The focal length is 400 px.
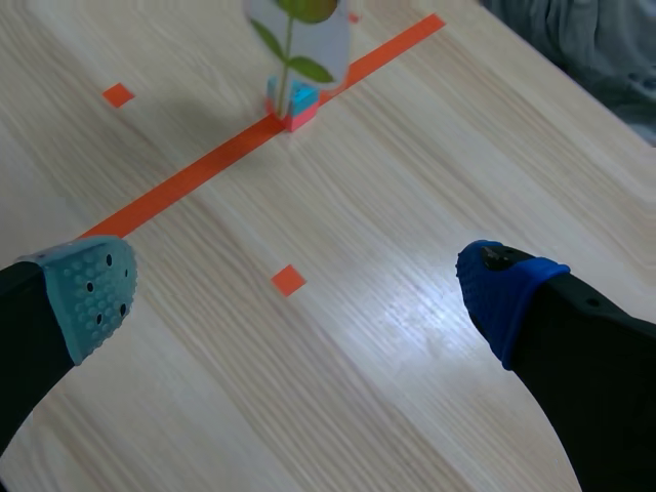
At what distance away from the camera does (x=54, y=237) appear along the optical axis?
28.8cm

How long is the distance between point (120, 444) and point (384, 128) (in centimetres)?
32.3

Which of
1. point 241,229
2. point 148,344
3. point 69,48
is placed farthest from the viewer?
point 69,48

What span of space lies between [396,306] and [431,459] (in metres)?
0.110

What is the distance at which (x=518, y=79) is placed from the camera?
433 millimetres

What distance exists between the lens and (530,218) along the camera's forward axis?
36.8cm

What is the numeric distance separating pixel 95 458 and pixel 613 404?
0.929ft

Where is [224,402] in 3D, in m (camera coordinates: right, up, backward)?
(-0.073, -0.106, -0.269)

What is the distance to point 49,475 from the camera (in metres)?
0.237

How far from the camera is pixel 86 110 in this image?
12.95 inches

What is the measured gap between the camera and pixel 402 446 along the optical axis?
278mm

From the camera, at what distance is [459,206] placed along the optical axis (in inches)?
14.14

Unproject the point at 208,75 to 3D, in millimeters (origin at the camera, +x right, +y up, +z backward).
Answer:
(-114, 154, -363)

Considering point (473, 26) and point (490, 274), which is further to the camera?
point (473, 26)

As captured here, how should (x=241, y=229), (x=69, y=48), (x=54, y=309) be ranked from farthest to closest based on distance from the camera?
(x=69, y=48) > (x=241, y=229) > (x=54, y=309)

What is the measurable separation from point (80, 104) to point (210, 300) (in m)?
0.203

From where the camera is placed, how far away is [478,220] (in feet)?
1.171

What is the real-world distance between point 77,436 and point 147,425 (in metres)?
0.041

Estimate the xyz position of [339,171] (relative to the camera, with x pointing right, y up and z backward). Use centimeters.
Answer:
(0.5, 6.4, -35.0)

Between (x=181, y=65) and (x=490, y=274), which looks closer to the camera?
(x=490, y=274)

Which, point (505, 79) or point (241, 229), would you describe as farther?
point (505, 79)

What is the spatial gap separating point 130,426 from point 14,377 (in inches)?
8.30

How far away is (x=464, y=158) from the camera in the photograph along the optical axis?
38.0 centimetres
